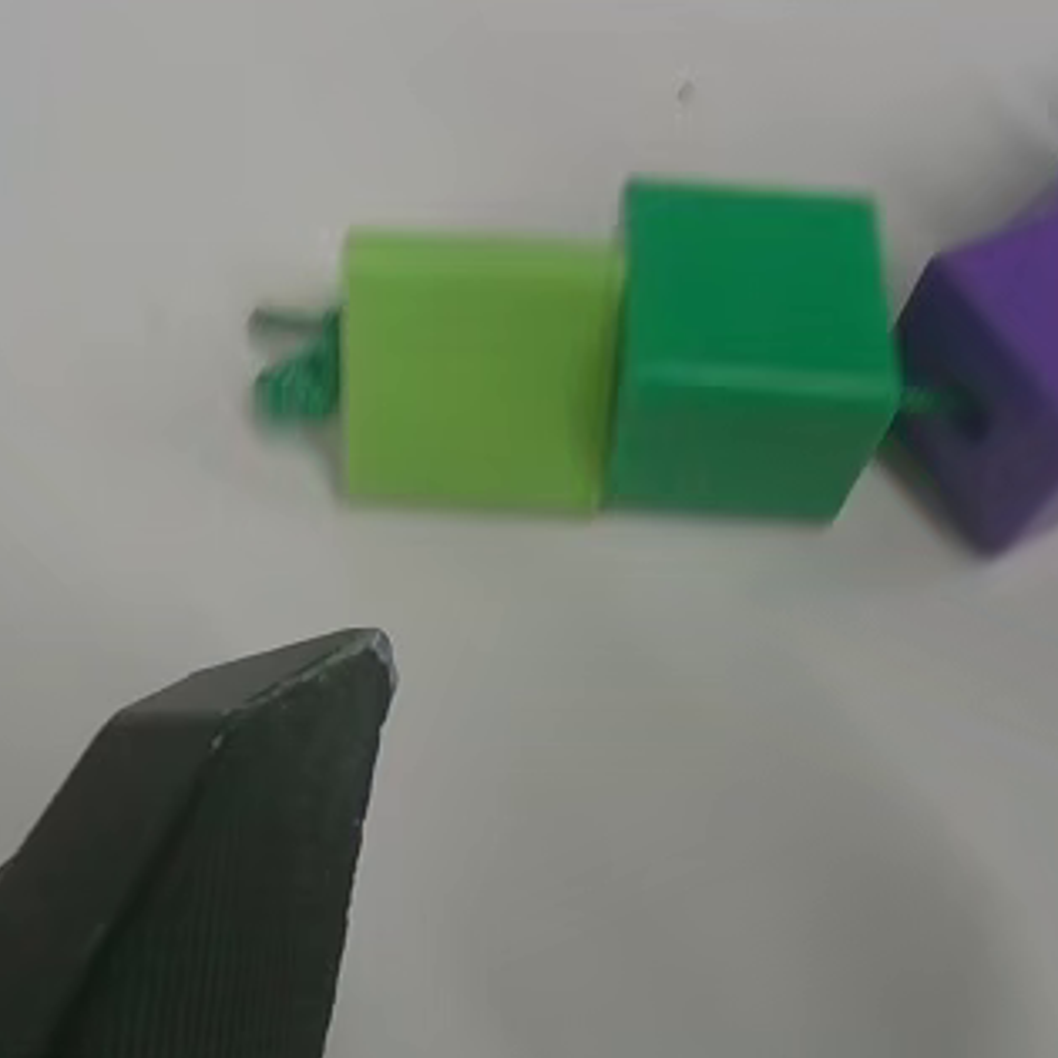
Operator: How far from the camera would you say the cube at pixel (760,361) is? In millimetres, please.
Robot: about 145 mm
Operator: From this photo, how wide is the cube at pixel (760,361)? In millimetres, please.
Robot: about 31 mm
